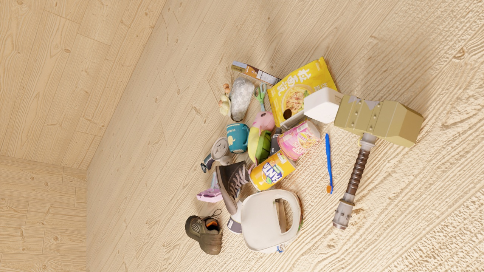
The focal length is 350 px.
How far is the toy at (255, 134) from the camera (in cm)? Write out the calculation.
Opposite edges: (270, 112), (249, 157)
Real size: about 17.7 cm
Apparent size = sqrt((270 - 249)^2 + (157 - 112)^2) = 50 px
Depth = focal length * real size / apparent size = 350 * 17.7 / 50 = 123.9 cm
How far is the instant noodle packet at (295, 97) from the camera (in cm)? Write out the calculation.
Opposite edges: (273, 115), (330, 73)
Real size: about 23.0 cm
Apparent size = sqrt((330 - 273)^2 + (115 - 73)^2) = 71 px
Depth = focal length * real size / apparent size = 350 * 23.0 / 71 = 113.4 cm
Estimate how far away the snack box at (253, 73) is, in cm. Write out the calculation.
Opposite edges: (232, 63), (278, 82)
Real size: about 17.8 cm
Apparent size = sqrt((278 - 232)^2 + (82 - 63)^2) = 50 px
Depth = focal length * real size / apparent size = 350 * 17.8 / 50 = 124.6 cm
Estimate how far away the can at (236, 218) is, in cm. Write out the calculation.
Opposite edges: (239, 200), (238, 233)
Real size: about 11.9 cm
Apparent size = sqrt((239 - 238)^2 + (233 - 200)^2) = 33 px
Depth = focal length * real size / apparent size = 350 * 11.9 / 33 = 126.2 cm
